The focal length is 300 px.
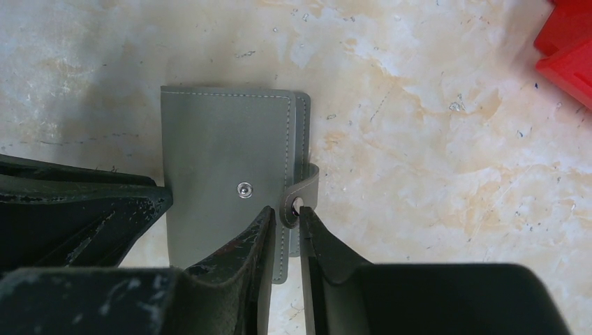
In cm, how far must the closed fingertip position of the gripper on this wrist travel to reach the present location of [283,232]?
1.8

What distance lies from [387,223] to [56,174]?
0.187 meters

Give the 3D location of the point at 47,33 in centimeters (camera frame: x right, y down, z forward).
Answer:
(-12.6, -6.9, 15.1)

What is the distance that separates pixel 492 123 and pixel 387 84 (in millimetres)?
84

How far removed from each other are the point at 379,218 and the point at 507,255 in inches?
4.63

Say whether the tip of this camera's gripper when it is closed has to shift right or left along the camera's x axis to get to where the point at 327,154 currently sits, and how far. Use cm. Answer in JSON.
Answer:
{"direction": "right", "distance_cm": 2.4}

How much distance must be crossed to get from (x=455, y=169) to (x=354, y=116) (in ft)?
0.278

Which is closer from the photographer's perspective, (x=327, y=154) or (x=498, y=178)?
(x=327, y=154)

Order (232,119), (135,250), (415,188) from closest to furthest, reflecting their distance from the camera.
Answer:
1. (232,119)
2. (135,250)
3. (415,188)

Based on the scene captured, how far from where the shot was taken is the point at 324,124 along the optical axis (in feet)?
0.614

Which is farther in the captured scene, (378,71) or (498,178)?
(498,178)

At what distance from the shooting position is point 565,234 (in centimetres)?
24.2

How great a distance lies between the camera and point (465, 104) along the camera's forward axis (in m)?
0.202

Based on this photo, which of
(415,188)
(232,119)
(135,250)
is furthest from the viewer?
(415,188)

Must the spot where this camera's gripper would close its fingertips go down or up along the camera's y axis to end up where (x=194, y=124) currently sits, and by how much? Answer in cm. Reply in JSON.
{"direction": "up", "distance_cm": 4.3}

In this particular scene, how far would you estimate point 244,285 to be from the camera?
6.5 centimetres

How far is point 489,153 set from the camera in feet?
0.699

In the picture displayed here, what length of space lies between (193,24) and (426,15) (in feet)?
0.457

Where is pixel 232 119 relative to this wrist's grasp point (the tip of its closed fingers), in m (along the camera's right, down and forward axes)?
(-0.028, -0.045, 0.003)

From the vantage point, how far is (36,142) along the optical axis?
0.526ft

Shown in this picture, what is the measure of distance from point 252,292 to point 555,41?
23.1cm

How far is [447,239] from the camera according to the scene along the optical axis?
0.222 metres

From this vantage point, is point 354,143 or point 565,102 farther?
point 565,102

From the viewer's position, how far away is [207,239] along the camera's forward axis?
167 mm

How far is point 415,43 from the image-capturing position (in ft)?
0.613

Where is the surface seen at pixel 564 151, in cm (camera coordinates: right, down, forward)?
(20.2, -1.4, 22.4)

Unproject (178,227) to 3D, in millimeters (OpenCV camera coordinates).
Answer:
(-66, 33, 168)
